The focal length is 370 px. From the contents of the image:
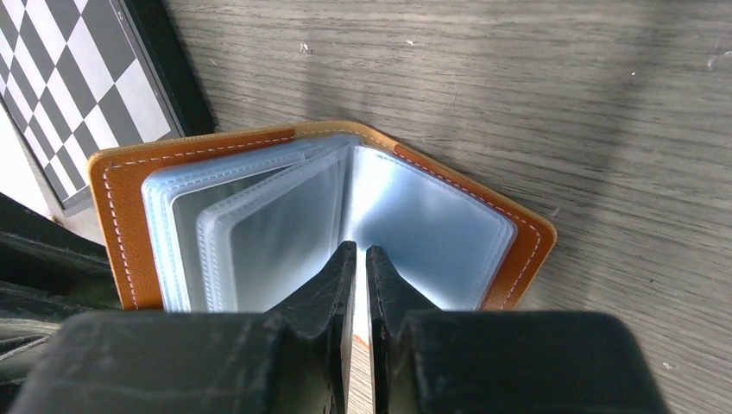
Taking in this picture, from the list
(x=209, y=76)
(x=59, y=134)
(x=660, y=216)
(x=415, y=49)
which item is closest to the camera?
(x=660, y=216)

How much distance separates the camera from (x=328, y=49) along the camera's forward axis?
13.2 centimetres

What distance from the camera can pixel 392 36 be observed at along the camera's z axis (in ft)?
0.380

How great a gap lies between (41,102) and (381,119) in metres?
0.300

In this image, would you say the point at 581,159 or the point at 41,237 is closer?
the point at 581,159

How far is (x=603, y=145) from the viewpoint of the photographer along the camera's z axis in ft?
0.306

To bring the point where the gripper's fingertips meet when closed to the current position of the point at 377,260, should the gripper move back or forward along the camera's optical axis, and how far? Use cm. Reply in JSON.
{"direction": "back", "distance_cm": 3.0}

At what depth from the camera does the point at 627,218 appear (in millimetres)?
96

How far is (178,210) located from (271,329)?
0.072 m

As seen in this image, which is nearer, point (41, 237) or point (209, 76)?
point (41, 237)

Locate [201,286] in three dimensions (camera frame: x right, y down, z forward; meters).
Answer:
(-0.049, 0.023, 0.109)

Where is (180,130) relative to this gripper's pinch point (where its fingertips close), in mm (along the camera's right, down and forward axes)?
(-85, -53, 24)

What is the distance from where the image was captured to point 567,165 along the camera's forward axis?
10.0cm

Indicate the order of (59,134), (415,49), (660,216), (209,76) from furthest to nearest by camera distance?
(59,134) > (209,76) > (415,49) > (660,216)

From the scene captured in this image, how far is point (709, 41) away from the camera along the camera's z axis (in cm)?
7.5

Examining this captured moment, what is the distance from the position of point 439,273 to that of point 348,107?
0.068 metres

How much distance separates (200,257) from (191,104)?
108mm

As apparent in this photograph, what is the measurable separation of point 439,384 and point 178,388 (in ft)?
0.070

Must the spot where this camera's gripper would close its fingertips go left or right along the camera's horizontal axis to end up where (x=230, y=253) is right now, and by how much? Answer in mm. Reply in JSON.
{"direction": "left", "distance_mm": 35}

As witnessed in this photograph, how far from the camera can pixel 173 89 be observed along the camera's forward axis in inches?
6.91

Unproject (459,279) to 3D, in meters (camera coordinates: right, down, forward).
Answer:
(0.031, 0.024, 0.125)

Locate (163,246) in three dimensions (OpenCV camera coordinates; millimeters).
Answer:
(-55, 10, 100)

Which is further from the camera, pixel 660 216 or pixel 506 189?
pixel 506 189

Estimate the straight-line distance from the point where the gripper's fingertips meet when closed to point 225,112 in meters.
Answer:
0.098

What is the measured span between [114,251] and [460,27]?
11.4 cm

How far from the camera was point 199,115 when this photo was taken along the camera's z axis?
185 mm

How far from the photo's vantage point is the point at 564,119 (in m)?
0.096
